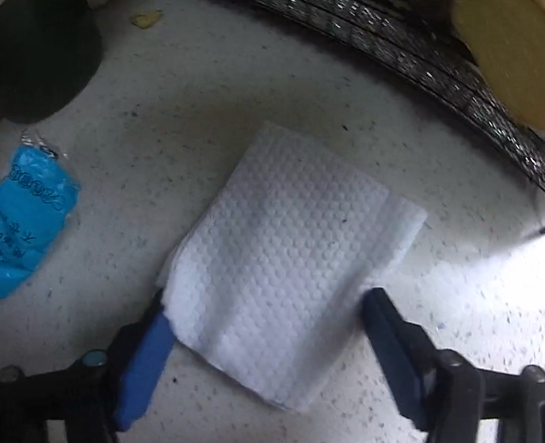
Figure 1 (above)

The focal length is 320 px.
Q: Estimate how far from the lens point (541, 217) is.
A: 13.2 centimetres
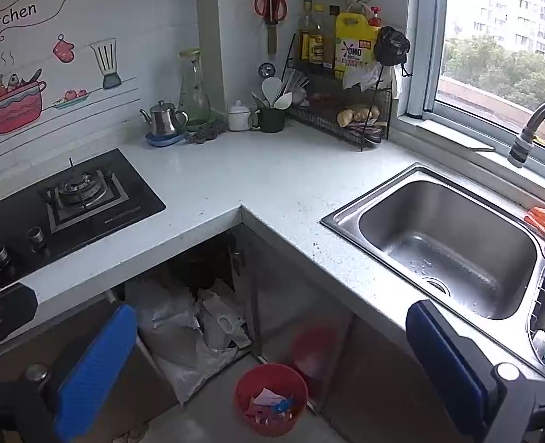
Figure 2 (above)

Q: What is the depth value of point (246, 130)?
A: 98.6 centimetres
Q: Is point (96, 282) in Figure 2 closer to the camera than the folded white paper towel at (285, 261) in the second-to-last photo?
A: No
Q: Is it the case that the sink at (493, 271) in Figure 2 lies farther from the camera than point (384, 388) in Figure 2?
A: Yes
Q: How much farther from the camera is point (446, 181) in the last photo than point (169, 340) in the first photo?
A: 64.6 centimetres
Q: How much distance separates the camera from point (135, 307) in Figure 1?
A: 11.6 centimetres
